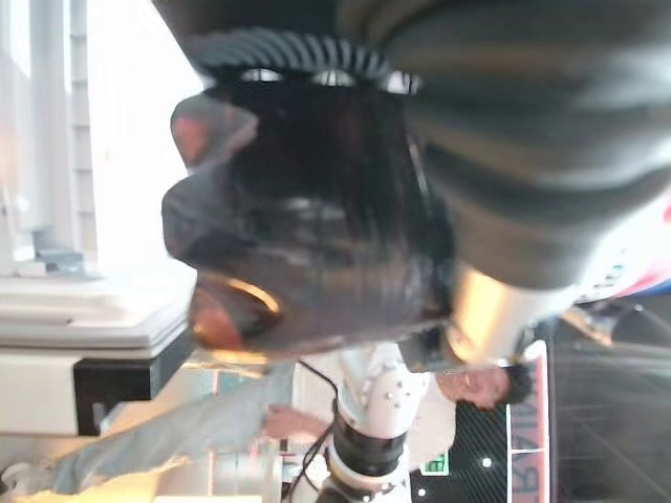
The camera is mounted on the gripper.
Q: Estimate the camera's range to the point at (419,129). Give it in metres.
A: 0.063
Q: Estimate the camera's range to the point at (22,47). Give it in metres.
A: 0.226
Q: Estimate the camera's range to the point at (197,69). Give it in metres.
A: 0.080
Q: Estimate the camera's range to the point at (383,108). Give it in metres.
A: 0.084
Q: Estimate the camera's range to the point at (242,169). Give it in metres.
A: 0.087
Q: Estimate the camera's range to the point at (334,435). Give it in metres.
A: 0.275
